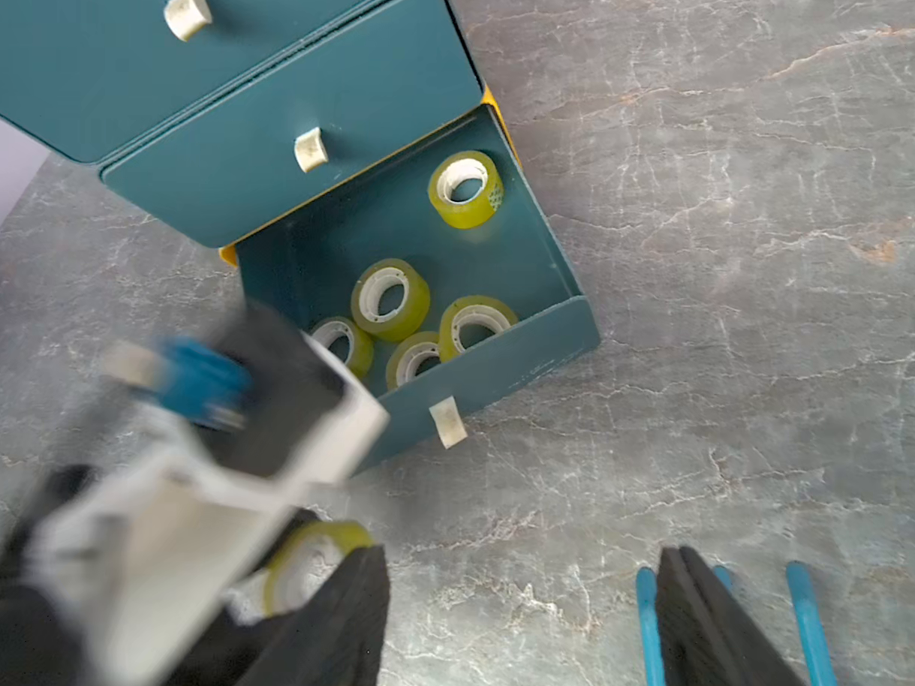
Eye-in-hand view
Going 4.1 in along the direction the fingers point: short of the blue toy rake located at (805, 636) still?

no

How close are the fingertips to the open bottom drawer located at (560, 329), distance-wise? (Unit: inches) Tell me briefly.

The open bottom drawer located at (560, 329) is 6.4 in away.

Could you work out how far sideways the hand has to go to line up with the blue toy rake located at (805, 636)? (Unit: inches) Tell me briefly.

Just about 4.5 in right.

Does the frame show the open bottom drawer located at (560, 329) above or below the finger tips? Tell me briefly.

In the frame, the open bottom drawer located at (560, 329) is above the finger tips.

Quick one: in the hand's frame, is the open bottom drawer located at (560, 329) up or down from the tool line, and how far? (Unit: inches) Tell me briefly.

The gripper should go 1.6 in down.

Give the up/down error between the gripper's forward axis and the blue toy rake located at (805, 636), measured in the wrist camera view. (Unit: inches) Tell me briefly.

Go 4.6 in down.

